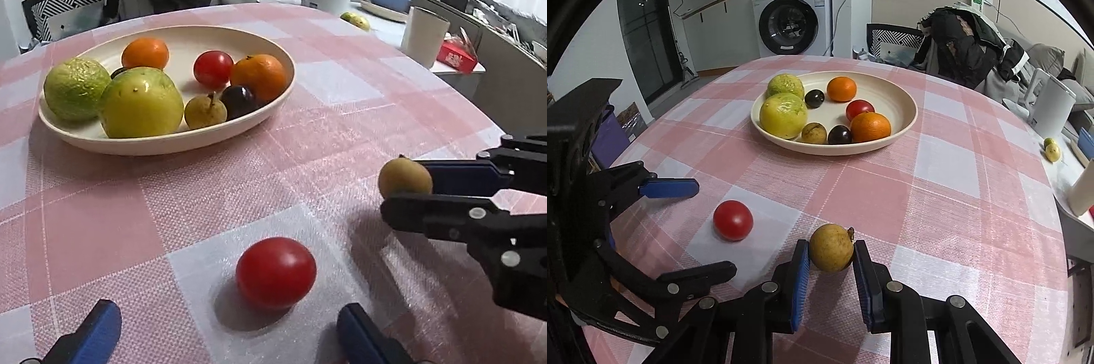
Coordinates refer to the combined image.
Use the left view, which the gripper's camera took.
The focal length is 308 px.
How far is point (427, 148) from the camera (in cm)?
21.2
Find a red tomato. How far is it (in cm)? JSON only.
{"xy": [276, 272], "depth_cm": 11.8}
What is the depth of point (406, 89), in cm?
27.7
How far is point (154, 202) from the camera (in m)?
0.17
